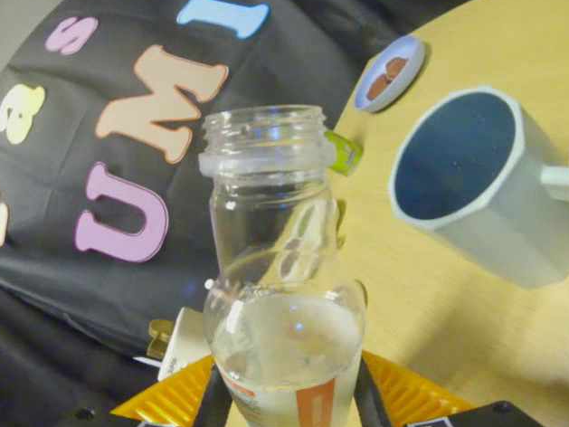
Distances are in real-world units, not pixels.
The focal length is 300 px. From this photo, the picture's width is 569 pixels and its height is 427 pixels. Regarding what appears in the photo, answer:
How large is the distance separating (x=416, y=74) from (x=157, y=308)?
0.96 meters

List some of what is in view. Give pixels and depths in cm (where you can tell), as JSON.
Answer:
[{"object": "bottle", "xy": [282, 281], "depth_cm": 8.9}, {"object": "cup", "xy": [479, 181]}, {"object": "worktop", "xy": [507, 327], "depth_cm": 14.2}, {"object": "small blue dish", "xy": [390, 71]}]

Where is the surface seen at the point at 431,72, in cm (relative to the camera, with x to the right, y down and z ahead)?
(24.0, -27.9, 40.3)

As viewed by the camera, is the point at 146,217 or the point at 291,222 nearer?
the point at 291,222

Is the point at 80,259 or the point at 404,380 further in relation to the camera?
the point at 80,259

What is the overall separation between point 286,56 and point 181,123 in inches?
14.68

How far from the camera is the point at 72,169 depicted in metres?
0.73

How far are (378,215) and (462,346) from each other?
8.88 inches

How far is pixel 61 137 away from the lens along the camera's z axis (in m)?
0.71

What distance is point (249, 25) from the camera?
0.73 meters

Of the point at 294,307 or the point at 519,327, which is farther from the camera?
the point at 519,327

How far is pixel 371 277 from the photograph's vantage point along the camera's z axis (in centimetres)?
31.0

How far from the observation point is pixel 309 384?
0.09 meters

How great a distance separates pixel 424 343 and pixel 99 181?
2.919 feet

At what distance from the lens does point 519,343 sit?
0.13m

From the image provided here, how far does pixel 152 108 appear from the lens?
0.74 meters

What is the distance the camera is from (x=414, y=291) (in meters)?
0.24

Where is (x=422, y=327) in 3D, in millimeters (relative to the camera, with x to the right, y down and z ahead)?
(115, 107, 209)
